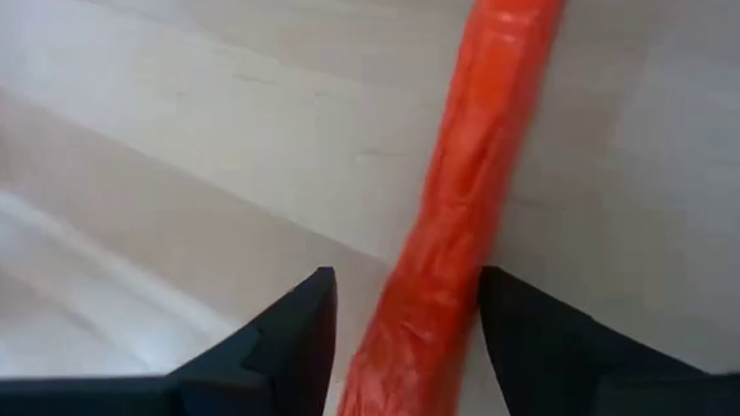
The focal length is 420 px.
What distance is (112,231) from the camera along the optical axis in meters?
0.175

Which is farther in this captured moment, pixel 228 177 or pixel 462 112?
pixel 228 177

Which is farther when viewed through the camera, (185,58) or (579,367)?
(185,58)

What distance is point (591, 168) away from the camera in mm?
96

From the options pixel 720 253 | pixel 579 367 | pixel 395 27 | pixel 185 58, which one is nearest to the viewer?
pixel 579 367

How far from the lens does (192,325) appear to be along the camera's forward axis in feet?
0.538

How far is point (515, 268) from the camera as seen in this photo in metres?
0.108

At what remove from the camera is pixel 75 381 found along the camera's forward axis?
35mm

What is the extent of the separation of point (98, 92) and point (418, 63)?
5.15 inches

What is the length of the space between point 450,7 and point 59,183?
0.182 m

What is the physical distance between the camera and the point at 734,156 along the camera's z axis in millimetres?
85

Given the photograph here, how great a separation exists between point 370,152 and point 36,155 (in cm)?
16.7

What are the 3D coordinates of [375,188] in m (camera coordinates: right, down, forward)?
(0.002, -0.006, 0.120)

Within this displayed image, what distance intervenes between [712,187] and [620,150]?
1.9 centimetres

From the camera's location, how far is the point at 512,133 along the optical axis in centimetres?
9.5

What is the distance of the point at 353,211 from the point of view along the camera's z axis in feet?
0.408

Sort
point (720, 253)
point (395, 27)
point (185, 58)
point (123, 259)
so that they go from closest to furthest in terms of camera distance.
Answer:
point (720, 253), point (395, 27), point (185, 58), point (123, 259)

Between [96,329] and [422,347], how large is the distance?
0.167 meters

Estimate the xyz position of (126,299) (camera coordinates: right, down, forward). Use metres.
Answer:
(-0.104, 0.039, 0.179)

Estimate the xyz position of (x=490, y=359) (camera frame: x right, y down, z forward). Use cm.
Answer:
(3.0, 3.7, 10.2)

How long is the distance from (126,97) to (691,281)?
0.607ft

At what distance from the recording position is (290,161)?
0.430 ft

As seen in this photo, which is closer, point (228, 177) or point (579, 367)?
point (579, 367)
